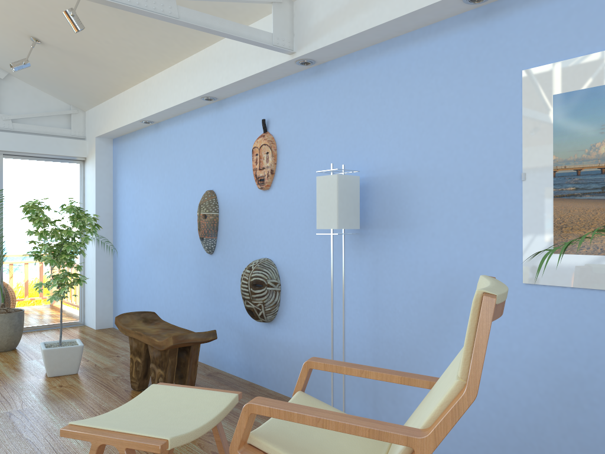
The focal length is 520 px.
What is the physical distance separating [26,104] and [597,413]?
6112 mm

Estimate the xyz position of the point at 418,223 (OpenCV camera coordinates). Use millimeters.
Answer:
(607, -17, 2752)

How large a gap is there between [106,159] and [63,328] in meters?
2.02

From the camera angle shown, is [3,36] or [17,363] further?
[3,36]

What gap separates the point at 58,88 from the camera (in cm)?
577

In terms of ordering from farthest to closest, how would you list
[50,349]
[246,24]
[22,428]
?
[50,349] > [246,24] > [22,428]

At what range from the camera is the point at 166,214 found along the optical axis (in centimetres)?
503

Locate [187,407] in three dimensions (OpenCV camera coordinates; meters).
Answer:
(-0.49, 0.76, 2.21)

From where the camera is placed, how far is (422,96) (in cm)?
273

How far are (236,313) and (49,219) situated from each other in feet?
5.25

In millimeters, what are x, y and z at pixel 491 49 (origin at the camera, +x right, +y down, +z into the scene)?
(876, -822, 2433)

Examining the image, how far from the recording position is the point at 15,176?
230 inches

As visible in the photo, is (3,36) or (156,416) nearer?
(156,416)

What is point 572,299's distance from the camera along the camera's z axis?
7.07 feet

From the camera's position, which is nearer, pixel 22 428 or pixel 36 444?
pixel 36 444

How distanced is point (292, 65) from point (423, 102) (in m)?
1.03

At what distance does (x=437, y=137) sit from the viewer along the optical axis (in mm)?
2659

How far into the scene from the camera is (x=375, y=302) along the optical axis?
9.78ft

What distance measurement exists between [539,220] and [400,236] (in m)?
0.77

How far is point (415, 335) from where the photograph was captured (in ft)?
9.08

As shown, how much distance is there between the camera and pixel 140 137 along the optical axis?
550 centimetres

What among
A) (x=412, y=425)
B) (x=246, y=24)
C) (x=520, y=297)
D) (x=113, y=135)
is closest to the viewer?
(x=412, y=425)

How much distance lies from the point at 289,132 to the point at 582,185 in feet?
6.45
